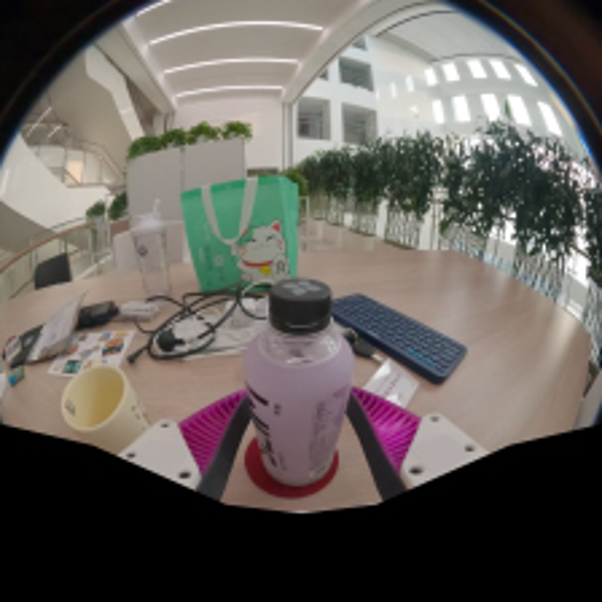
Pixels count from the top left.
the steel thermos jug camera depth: not visible
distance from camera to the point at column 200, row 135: 2.192m
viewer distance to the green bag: 0.490m
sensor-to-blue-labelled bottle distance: blue-labelled bottle not visible
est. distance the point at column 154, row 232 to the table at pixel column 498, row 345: 0.766m
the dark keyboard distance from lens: 0.357m
